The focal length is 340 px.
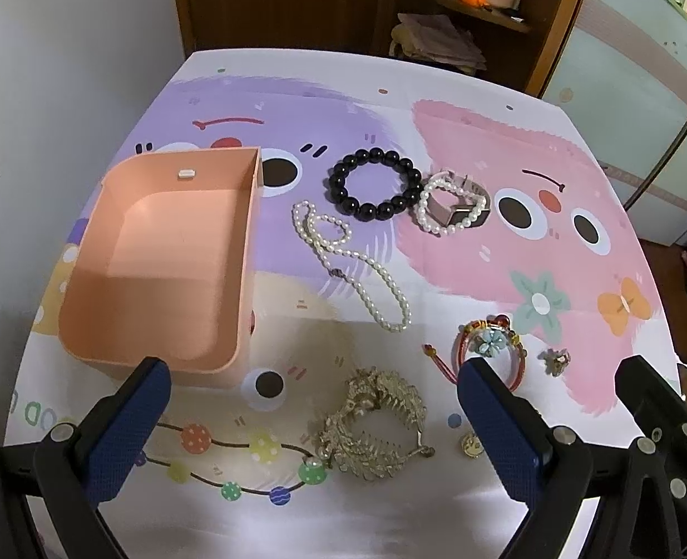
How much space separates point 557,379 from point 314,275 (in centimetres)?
21.6

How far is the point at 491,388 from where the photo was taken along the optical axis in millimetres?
90

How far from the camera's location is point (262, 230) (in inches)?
10.49

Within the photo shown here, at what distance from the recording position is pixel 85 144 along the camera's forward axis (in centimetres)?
70.4

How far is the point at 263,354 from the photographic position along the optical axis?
0.715 ft

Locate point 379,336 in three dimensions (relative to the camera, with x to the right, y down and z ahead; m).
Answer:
(0.025, 0.039, 0.235)

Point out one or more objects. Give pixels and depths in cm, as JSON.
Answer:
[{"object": "tablecloth", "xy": [424, 70], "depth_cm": 44.7}]

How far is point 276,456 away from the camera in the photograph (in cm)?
18.6

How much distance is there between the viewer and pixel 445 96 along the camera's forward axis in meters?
0.416

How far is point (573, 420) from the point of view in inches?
8.46

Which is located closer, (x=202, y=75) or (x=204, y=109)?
(x=204, y=109)

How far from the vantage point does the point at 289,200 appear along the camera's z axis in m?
0.285

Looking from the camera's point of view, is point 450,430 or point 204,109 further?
point 204,109

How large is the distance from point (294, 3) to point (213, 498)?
4.984 feet

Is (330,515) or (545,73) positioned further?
(545,73)

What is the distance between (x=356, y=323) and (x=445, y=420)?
0.092m

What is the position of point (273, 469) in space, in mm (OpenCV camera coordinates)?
(-39, 115, 182)

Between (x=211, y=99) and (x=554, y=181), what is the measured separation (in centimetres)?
43.6
